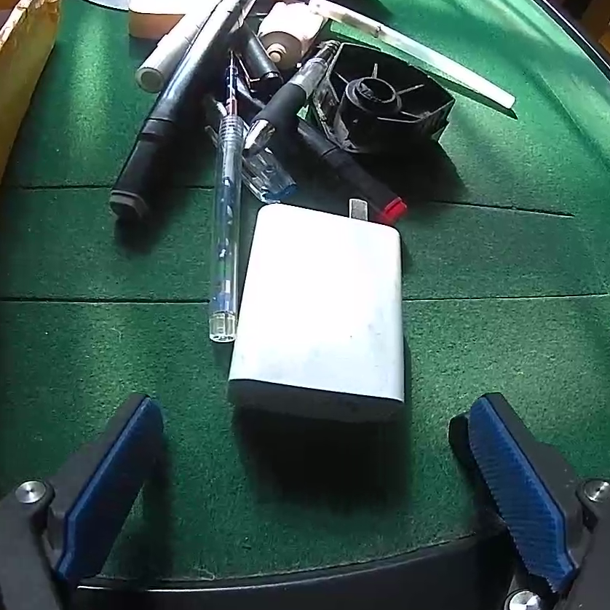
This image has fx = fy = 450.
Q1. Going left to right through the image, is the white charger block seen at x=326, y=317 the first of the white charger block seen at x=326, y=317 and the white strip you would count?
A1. yes

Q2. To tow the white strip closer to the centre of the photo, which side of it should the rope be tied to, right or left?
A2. left

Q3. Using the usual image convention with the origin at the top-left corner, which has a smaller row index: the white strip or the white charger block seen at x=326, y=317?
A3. the white strip

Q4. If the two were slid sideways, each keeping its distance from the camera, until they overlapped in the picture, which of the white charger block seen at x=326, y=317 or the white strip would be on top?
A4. the white charger block

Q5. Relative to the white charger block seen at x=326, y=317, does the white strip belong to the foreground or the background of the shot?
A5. the background

